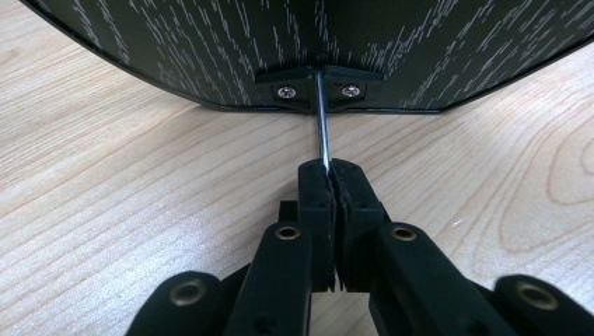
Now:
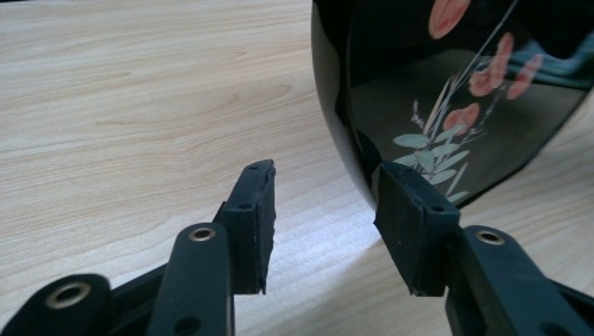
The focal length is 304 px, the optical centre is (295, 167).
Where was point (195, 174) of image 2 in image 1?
out of view
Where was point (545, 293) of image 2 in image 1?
on the gripper
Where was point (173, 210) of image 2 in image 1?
out of view
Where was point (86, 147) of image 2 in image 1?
out of view
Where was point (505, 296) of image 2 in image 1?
on the gripper
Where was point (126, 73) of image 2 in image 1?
out of view
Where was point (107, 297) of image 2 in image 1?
on the gripper
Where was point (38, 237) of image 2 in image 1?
out of view
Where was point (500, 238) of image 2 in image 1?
on the gripper
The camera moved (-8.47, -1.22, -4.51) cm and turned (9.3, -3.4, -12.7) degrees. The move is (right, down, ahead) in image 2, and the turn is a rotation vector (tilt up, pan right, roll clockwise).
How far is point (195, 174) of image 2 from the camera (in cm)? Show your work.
Same point in image 1: out of view, so can't triangulate
Depth ~ 18.0 cm
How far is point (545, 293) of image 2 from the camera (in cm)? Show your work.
Same point in image 1: it moves with the camera, so can't triangulate
Depth ~ 5.1 cm
